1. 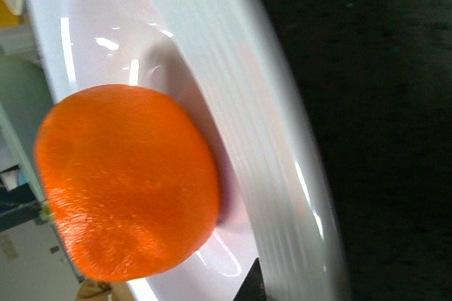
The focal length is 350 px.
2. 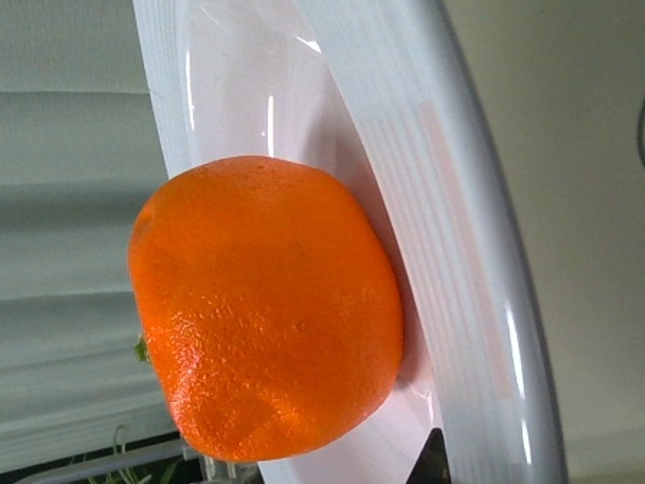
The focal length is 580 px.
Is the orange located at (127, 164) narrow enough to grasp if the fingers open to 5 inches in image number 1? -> yes
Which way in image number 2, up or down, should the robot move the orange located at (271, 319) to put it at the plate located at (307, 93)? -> up
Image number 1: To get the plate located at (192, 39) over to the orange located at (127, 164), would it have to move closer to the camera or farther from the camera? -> farther
